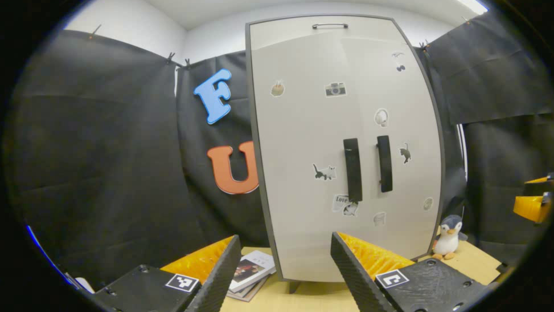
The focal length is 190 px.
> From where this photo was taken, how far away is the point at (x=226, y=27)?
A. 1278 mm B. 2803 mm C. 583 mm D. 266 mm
A.
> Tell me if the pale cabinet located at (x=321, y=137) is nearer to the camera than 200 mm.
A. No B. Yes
A.
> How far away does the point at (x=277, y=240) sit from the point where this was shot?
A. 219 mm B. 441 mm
B.
